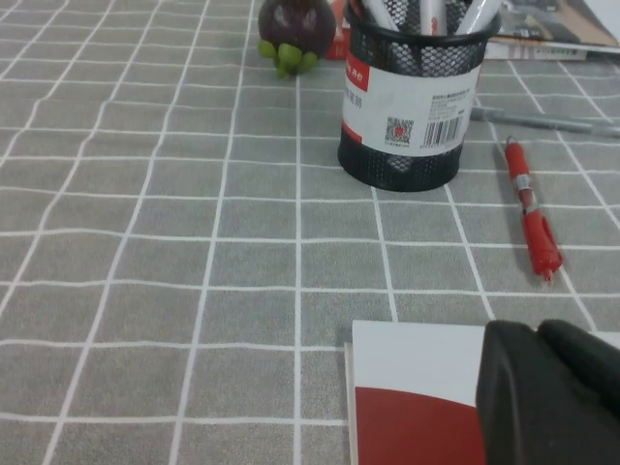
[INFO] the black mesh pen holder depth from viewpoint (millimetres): 320
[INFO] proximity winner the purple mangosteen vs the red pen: red pen
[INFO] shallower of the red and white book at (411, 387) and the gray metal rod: red and white book
